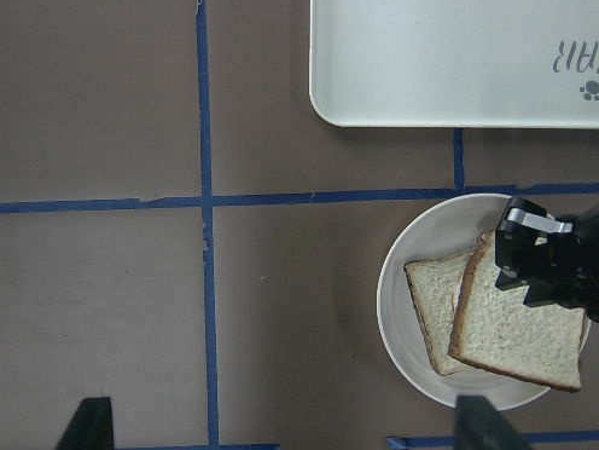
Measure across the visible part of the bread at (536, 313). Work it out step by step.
Physical span ≈ 11.4 cm
Opposite edges: (459, 295), (582, 325)
Span in pixels = sqrt((582 - 459)^2 + (325 - 295)^2) = 127 px
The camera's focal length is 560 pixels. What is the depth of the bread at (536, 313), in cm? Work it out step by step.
Distance from the camera = focal length * physical span / span in pixels = 560 * 11.4 / 127 = 50.3 cm
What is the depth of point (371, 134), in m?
0.529
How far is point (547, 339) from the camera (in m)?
0.486
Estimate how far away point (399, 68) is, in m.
0.526
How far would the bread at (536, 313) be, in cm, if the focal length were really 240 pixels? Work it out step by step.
Distance from the camera = focal length * physical span / span in pixels = 240 * 11.4 / 127 = 21.5 cm
